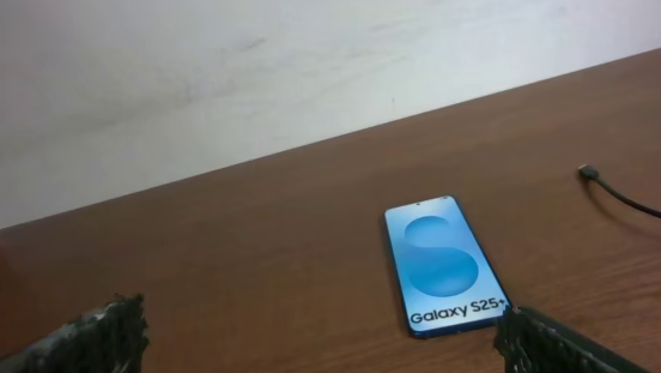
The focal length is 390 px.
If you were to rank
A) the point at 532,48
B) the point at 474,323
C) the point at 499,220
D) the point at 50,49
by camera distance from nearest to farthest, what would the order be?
the point at 474,323 < the point at 499,220 < the point at 50,49 < the point at 532,48

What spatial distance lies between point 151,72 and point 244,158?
0.187m

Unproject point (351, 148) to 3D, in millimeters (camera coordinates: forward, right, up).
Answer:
(581, 31, 57)

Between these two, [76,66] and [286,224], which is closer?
[286,224]

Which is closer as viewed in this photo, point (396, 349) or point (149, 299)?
point (396, 349)

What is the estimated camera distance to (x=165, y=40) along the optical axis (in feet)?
1.795

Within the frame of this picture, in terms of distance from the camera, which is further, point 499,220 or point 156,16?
point 156,16

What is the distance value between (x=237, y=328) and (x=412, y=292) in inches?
6.00

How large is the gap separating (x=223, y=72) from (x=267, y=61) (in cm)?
6.8

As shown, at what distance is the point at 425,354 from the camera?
0.270m

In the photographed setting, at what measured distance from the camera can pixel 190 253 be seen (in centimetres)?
45.1

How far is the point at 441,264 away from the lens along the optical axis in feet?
1.073

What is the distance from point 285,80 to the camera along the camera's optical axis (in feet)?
1.927

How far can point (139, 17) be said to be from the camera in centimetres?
53.2

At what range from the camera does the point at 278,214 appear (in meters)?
0.477

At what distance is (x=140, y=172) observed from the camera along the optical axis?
25.16 inches

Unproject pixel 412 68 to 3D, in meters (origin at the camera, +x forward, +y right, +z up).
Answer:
(0.594, 0.125, 0.179)

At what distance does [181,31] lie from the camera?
544 millimetres

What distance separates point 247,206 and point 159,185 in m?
0.229

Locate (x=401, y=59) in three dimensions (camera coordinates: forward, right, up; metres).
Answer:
(0.586, 0.107, 0.191)

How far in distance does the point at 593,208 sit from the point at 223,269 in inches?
14.24

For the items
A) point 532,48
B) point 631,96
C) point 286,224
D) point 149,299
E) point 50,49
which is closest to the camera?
point 149,299

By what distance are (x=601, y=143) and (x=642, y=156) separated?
44 millimetres
